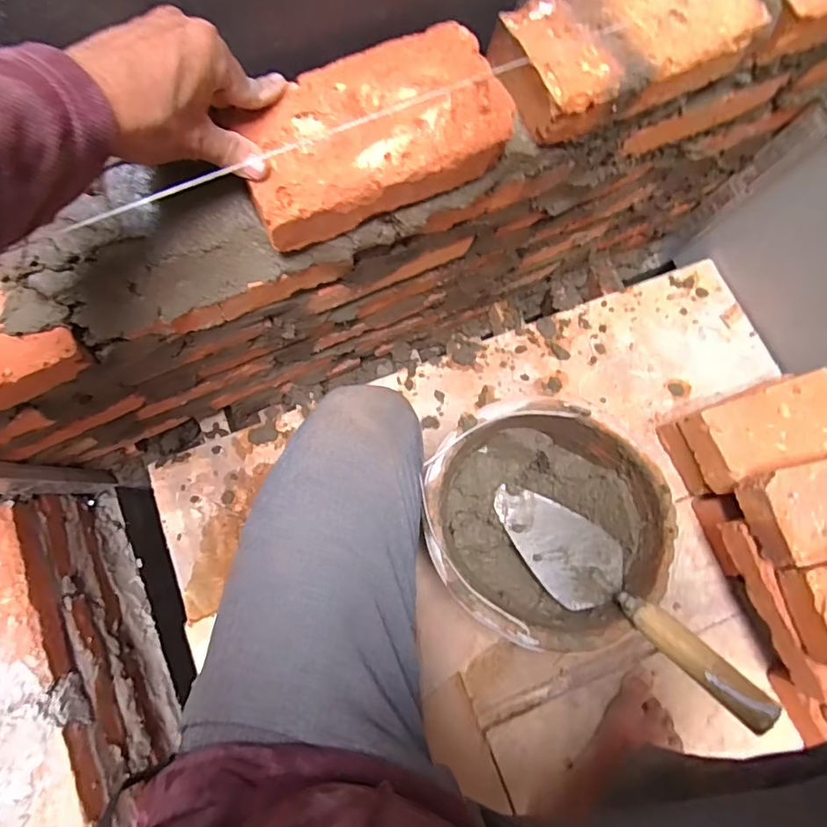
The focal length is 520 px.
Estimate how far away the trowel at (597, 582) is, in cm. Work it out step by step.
Edge pixels: (507, 485), (757, 735)
Actual span ≈ 36.1 cm
Span in pixels = sqrt((757 - 507)^2 + (735 - 485)^2) = 354 px
Depth = focal length * actual span / span in pixels = 520 * 36.1 / 354 = 53.0 cm
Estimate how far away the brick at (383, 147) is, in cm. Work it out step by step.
Edge pixels: (251, 197), (508, 92)
Actual span ≈ 20.3 cm
Span in pixels = sqrt((508 - 251)^2 + (197 - 92)^2) = 278 px
Depth = focal length * actual span / span in pixels = 520 * 20.3 / 278 = 38.0 cm
